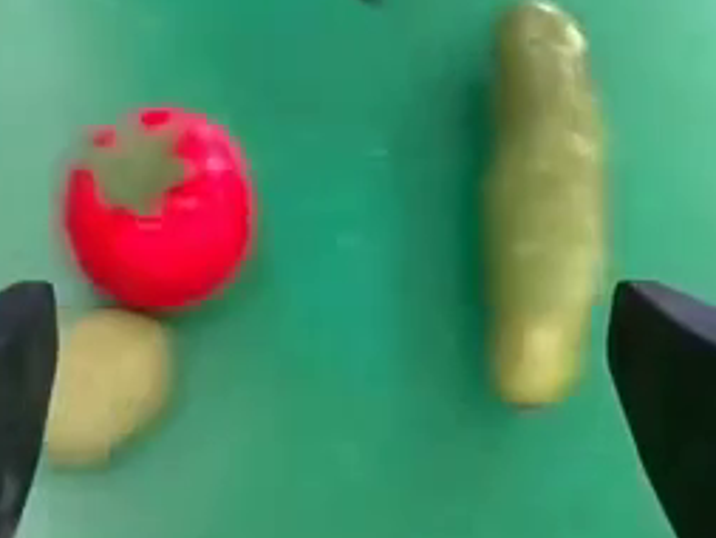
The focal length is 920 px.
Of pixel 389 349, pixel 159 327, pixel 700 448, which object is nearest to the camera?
pixel 700 448

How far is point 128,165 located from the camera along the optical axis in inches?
11.90

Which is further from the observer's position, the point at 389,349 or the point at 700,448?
the point at 389,349

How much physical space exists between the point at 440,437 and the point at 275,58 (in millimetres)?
175

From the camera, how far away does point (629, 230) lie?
39.6 centimetres

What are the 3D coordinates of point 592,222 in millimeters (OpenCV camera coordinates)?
(83, -18, 337)

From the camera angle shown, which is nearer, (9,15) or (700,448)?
(700,448)

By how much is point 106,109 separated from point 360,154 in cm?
11.0

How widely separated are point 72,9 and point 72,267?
123 mm

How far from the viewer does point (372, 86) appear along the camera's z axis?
0.402m

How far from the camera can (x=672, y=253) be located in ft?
1.297

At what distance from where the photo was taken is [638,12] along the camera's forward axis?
43.7 cm

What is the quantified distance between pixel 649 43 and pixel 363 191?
0.159m

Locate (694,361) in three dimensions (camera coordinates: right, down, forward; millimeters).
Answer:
(33, 9, 94)

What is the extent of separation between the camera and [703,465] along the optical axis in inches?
3.71

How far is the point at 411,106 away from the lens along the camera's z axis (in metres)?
0.402

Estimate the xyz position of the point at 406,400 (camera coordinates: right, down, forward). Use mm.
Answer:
(17, 49, 357)

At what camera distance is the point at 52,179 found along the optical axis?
0.364 meters

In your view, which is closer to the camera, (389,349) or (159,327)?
(159,327)

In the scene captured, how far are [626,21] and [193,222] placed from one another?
24.7 centimetres

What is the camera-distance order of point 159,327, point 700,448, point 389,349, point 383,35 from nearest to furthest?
point 700,448, point 159,327, point 389,349, point 383,35

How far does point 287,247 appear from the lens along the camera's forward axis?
14.56 inches

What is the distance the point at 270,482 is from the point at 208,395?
0.039 meters
